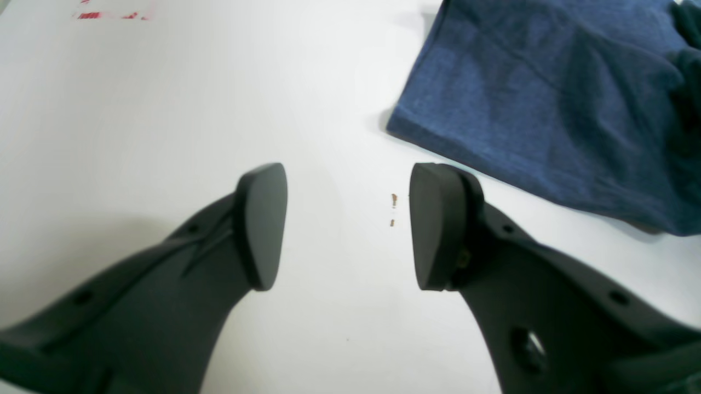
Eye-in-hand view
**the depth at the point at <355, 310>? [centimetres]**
17.7 centimetres

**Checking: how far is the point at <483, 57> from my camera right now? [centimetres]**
24.3 centimetres

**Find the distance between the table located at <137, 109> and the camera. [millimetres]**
236 millimetres

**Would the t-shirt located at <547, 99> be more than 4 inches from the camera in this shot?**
yes

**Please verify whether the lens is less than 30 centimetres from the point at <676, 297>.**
yes

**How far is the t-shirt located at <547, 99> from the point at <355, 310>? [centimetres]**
21.1 centimetres

